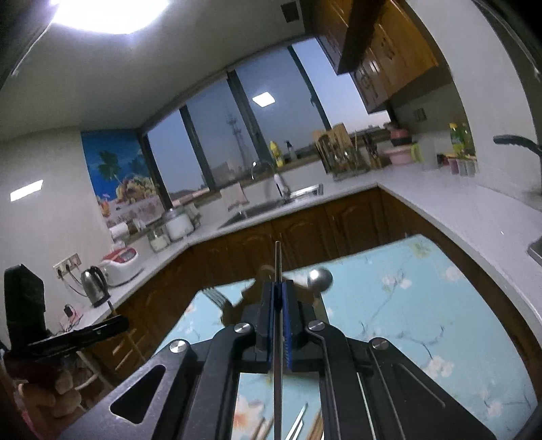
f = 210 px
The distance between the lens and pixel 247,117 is 6 feet.
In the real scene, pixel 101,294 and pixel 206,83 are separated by 7 feet, point to point.
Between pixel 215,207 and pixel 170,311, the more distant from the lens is pixel 215,207.
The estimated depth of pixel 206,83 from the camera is 6 feet.
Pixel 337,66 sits 4 feet from the camera.
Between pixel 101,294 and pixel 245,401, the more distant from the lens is pixel 101,294.
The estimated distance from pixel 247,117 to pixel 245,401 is 7 feet.
